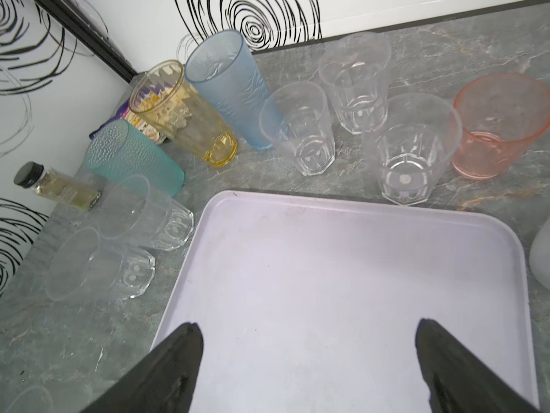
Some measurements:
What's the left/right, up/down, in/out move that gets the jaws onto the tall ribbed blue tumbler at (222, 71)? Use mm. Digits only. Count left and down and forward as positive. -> [97, -80, 234]
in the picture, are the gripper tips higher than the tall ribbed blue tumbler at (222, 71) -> no
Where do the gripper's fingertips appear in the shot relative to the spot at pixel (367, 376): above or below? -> above
